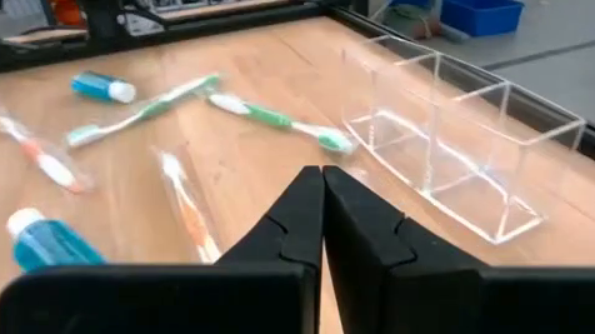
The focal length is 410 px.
Q1. Still short of the green-handled toothbrush at (281, 120) after the jaws advance 12cm straight ahead? Format: JSON
A1. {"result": true}

Q2. Give me the side offset to the green-handled toothbrush at (281, 120), measured from the fingertips. Give it in centimeters. A rough figure will do. Format: JSON Positive means right.
A2. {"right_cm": -1}

